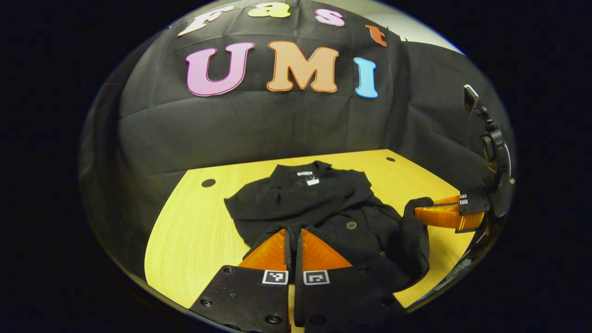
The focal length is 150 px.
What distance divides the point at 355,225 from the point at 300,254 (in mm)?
208

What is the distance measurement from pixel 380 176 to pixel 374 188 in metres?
0.087

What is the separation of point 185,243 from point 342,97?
825 mm

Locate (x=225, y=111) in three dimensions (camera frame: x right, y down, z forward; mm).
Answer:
(-275, -256, 490)

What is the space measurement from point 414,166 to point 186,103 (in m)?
1.036

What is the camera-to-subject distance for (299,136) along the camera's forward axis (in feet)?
2.085

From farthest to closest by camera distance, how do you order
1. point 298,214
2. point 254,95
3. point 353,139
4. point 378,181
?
point 353,139 → point 254,95 → point 378,181 → point 298,214

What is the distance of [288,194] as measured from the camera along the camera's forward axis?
342 millimetres

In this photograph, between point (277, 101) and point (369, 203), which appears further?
point (277, 101)

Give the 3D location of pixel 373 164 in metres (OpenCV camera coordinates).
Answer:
(0.321, -0.019, 0.545)

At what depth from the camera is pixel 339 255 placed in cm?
8.3

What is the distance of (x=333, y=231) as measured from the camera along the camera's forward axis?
0.243 m

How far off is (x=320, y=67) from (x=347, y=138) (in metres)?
0.430

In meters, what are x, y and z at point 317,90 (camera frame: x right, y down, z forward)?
(0.099, -0.392, 0.559)

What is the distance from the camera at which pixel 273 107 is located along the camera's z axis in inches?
21.38

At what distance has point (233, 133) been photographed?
54.2 centimetres

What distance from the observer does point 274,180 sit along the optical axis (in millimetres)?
437

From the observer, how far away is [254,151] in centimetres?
60.4

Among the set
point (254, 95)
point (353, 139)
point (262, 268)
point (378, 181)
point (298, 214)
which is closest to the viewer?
point (262, 268)

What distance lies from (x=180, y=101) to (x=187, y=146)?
22.9 cm

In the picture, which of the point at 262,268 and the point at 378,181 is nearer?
the point at 262,268

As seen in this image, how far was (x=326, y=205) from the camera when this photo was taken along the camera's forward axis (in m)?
0.275
